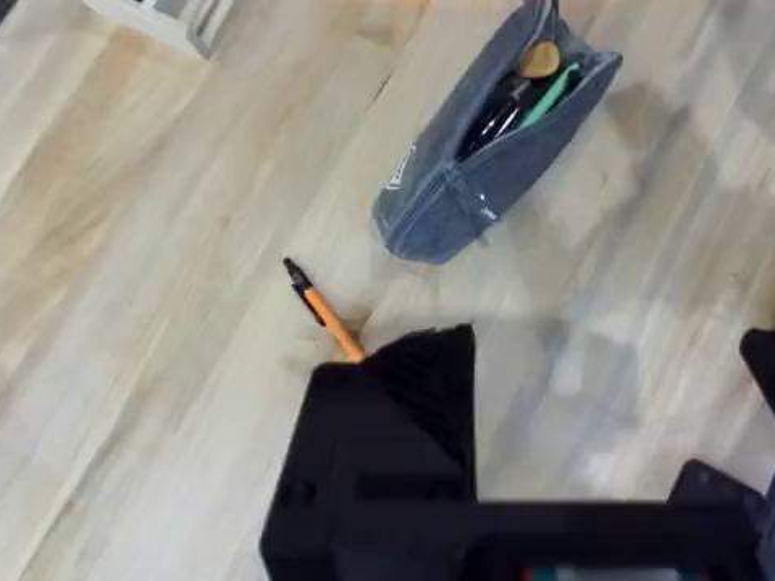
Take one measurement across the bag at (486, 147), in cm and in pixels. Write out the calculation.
Actual size ≈ 23.4 cm
Endpoints: (404, 257), (571, 34)
Size in the image = sqrt((571 - 404)^2 + (257 - 34)^2) = 279 px
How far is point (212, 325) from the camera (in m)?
0.48
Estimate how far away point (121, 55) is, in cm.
50.8
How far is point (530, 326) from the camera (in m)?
0.49
